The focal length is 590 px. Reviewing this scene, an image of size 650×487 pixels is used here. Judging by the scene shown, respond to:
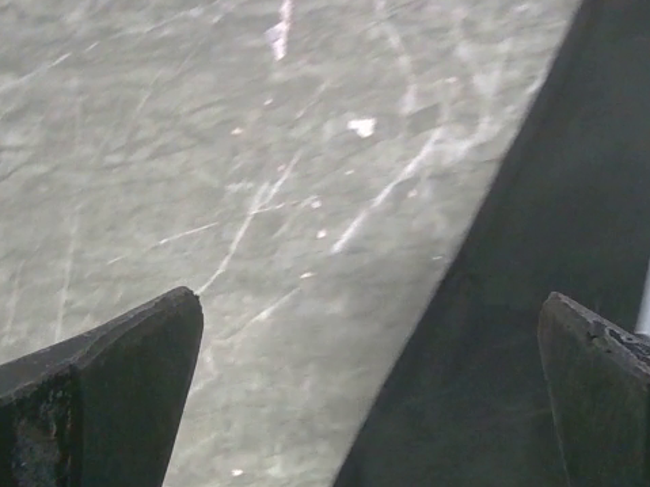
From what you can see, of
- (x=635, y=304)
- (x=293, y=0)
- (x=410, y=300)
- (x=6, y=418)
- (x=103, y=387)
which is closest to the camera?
(x=6, y=418)

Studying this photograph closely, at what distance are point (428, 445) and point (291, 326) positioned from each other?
7.5 cm

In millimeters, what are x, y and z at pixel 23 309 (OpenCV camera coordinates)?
(-132, 29, 274)

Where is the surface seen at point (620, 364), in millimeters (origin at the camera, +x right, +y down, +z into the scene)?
(48, 20, 90)

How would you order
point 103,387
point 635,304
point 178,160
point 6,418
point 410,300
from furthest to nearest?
point 178,160 → point 410,300 → point 635,304 → point 103,387 → point 6,418

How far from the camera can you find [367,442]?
8.76 inches

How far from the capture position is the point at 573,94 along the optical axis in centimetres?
26.5

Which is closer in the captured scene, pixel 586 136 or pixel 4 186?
pixel 586 136

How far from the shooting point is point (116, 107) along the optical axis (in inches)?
12.54

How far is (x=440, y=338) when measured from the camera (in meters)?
0.233

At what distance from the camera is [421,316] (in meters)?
0.241

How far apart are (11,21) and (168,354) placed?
0.310 m

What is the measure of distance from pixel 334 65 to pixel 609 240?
169 mm

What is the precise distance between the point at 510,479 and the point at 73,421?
0.546ft

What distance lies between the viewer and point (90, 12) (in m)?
0.353

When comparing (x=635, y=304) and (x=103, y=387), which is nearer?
(x=103, y=387)

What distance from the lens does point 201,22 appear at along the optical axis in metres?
0.338

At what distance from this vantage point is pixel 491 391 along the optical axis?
0.221 metres

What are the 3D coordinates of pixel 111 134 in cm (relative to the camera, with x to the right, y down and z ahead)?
(-10.7, -5.6, 31.1)

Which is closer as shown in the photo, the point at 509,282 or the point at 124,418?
the point at 124,418

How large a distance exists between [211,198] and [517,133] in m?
0.149

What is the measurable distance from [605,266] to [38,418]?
7.72 inches

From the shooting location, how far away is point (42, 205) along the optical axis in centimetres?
29.8
